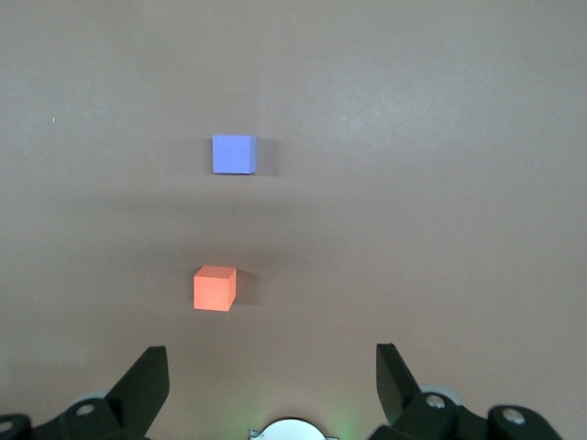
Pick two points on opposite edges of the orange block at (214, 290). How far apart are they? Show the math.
True size ≈ 7.7 cm
Opposite edges: (214, 309), (215, 266)
Apparent size = sqrt((215 - 214)^2 + (309 - 266)^2) = 43 px
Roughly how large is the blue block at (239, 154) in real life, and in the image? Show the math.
True size ≈ 6.6 cm
Opposite edges: (213, 154), (255, 154)
Apparent size = 255 - 213 = 42 px
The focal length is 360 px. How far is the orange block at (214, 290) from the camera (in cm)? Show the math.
Depth = focal length * true size / apparent size = 360 * 7.7 / 43 = 64.5 cm
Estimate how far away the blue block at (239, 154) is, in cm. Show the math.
Depth = focal length * true size / apparent size = 360 * 6.6 / 42 = 56.6 cm
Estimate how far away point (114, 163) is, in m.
0.64
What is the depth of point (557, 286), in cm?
63.1
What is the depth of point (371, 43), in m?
0.57
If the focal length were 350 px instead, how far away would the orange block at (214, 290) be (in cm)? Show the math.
Depth = focal length * true size / apparent size = 350 * 7.7 / 43 = 62.7 cm
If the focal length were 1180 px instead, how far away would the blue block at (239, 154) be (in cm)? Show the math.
Depth = focal length * true size / apparent size = 1180 * 6.6 / 42 = 185.4 cm
